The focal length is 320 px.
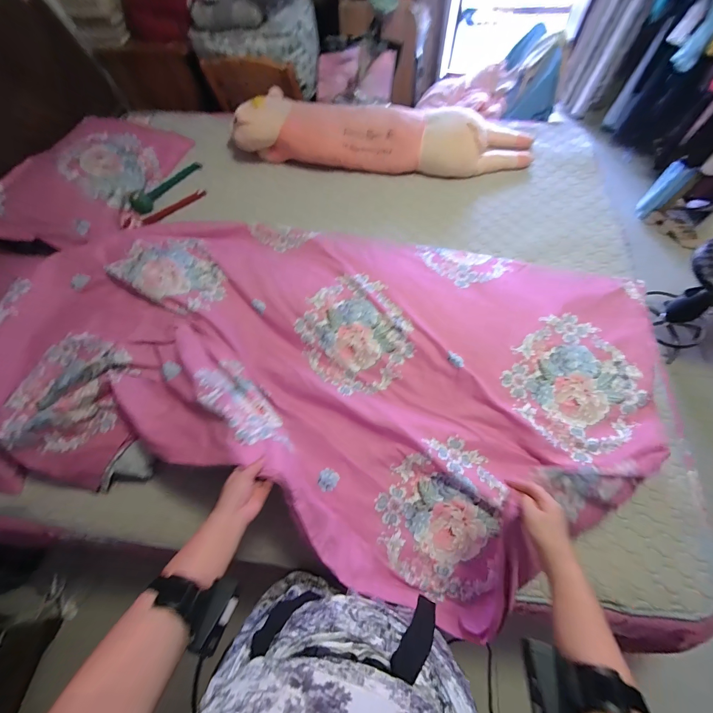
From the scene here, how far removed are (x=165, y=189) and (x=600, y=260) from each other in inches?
63.25

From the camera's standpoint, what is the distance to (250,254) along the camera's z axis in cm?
103.0

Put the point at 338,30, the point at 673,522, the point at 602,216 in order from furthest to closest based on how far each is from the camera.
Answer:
the point at 338,30
the point at 602,216
the point at 673,522

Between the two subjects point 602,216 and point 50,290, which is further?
point 602,216

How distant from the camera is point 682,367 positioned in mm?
1390

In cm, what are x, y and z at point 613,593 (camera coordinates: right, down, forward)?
(54.2, 50.0, 66.9)

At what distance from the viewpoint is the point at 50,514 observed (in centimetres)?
84.5

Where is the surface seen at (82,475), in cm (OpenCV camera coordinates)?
(-77.2, 33.6, 89.5)

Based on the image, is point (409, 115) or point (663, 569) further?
point (409, 115)

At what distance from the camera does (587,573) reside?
2.244ft

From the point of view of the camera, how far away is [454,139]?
116.4cm

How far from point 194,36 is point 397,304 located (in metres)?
1.434

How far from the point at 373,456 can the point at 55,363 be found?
35.20 inches

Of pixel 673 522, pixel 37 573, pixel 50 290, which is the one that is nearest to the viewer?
pixel 673 522

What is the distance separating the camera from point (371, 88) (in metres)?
1.421

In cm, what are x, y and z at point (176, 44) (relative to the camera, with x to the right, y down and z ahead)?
(-80.3, -139.6, 142.0)

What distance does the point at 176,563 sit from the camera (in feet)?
1.348

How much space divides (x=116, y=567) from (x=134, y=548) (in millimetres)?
95

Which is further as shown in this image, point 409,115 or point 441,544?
point 409,115

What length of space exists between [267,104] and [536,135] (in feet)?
3.491

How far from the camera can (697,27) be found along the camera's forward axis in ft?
4.501

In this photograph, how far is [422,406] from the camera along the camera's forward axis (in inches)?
33.84

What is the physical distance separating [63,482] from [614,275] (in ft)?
5.717
